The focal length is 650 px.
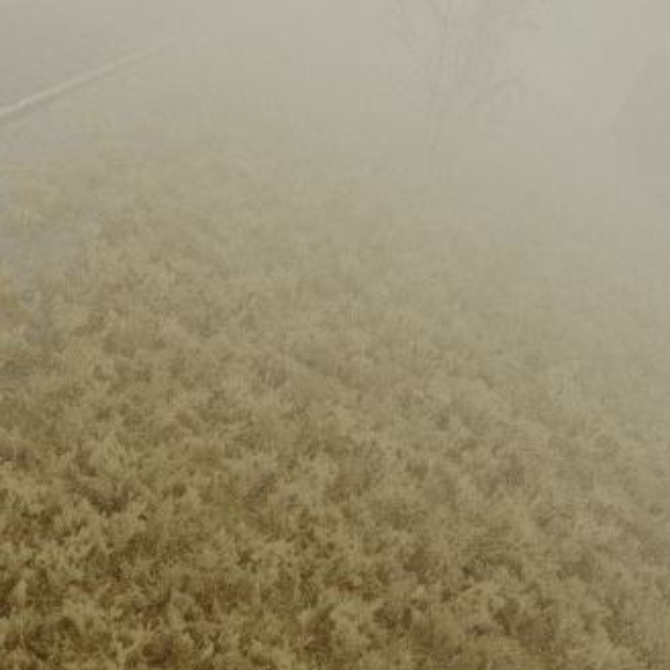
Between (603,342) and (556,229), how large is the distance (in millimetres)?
6292

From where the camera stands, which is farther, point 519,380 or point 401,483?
point 519,380

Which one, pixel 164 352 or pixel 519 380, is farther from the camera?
pixel 519 380

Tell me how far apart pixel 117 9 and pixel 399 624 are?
26538 millimetres

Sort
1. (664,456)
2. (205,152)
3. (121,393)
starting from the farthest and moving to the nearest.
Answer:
1. (205,152)
2. (664,456)
3. (121,393)

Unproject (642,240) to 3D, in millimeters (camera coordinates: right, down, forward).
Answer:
(9607, -2978, 21315)

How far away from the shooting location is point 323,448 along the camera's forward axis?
8243 millimetres

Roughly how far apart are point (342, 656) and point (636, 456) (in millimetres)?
6601

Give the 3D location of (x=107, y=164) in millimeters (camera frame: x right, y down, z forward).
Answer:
(-4578, -3397, 12809)

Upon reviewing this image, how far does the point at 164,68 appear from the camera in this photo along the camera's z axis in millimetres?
21217

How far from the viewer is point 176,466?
21.6 ft

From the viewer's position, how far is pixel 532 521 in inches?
304

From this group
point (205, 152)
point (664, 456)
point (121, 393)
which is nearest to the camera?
point (121, 393)

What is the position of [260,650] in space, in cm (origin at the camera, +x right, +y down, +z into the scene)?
(-64, 265, 542)

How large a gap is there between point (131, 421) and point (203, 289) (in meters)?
3.00

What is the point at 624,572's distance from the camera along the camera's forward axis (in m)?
7.48

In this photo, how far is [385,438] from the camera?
25.9 feet

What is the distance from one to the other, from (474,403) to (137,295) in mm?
5023

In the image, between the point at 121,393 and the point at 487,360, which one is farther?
the point at 487,360

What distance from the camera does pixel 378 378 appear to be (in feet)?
30.2

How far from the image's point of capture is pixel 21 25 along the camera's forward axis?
18.7 m

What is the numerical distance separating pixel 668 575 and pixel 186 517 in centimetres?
626
